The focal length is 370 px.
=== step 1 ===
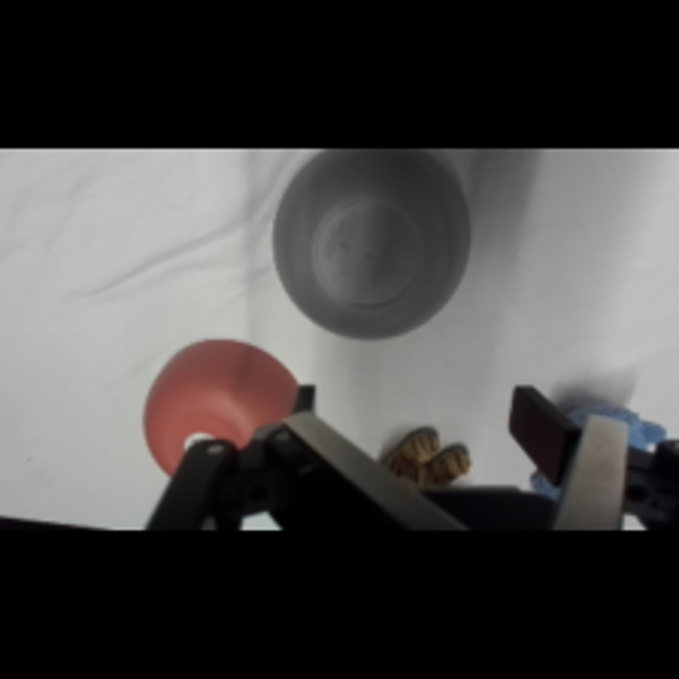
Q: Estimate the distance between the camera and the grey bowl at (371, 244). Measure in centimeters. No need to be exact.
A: Estimated at 28 cm.
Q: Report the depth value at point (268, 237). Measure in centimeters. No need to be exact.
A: Approximately 34 cm.
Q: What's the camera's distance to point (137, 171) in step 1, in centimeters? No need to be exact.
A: Approximately 33 cm.
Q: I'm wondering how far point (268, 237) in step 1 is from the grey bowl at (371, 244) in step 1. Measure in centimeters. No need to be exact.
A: That's roughly 12 cm.
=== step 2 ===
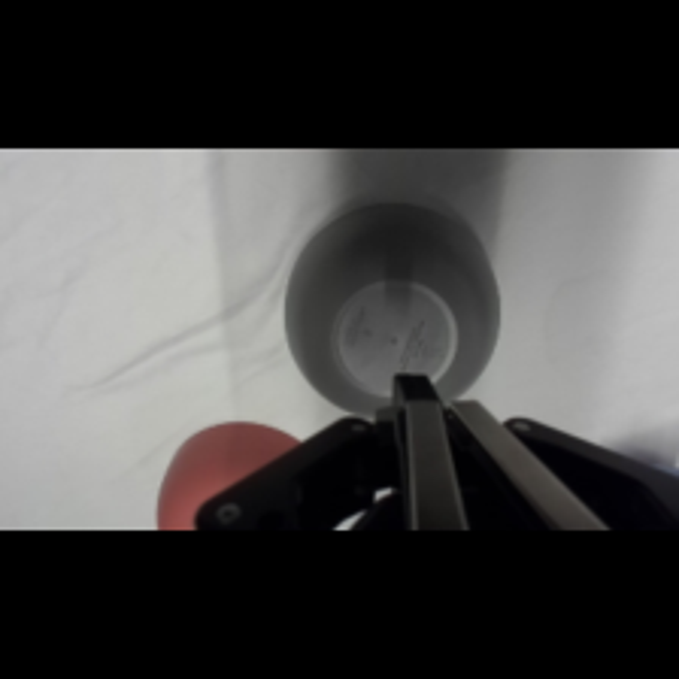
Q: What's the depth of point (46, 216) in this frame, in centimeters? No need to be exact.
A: Point (46, 216) sits about 30 cm away.
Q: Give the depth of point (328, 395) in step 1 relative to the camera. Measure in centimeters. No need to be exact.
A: It's about 40 cm away.
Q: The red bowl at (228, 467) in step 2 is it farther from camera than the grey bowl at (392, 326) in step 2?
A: Yes.
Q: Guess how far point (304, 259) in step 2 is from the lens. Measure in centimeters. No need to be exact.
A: 28 cm or so.
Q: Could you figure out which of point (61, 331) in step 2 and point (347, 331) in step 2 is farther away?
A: Point (61, 331) in step 2 is deeper.
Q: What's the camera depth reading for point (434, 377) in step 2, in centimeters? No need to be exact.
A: I'd estimate 26 cm.
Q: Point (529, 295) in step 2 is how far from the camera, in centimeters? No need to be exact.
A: Its depth is about 30 cm.
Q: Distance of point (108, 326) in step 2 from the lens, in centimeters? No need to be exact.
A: Approximately 33 cm.
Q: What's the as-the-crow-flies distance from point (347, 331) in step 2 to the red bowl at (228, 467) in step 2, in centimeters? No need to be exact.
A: That's roughly 17 cm.
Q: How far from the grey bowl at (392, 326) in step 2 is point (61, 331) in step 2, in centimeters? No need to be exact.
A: About 30 cm, straight-line.
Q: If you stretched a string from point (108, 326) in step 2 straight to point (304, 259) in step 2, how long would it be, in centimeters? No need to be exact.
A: Roughly 19 cm in a straight line.
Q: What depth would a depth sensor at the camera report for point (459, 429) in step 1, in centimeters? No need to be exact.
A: Its depth is about 40 cm.
